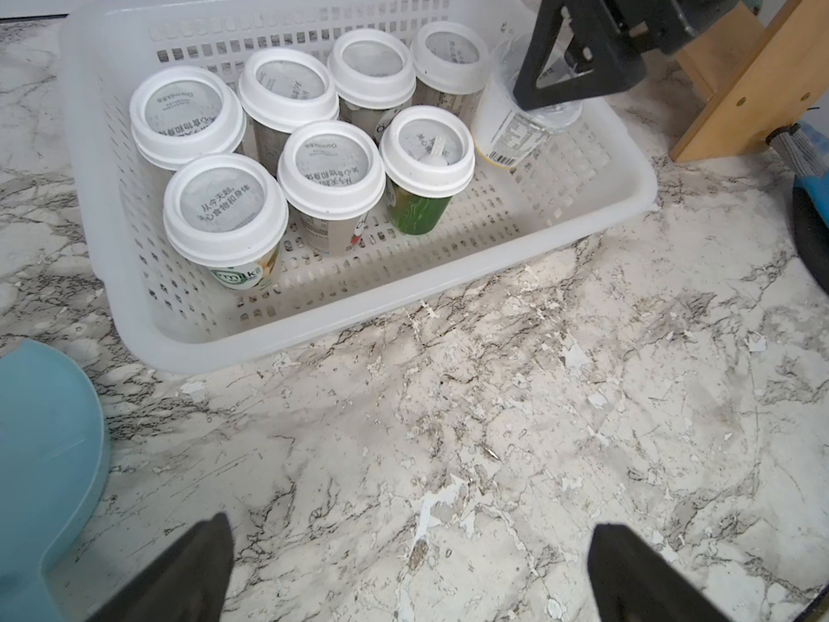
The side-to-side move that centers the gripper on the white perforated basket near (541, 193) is 4 inches right.
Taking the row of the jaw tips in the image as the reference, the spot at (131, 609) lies below it.
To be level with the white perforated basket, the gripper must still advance 12 inches.
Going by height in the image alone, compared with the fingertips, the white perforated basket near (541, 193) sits higher.
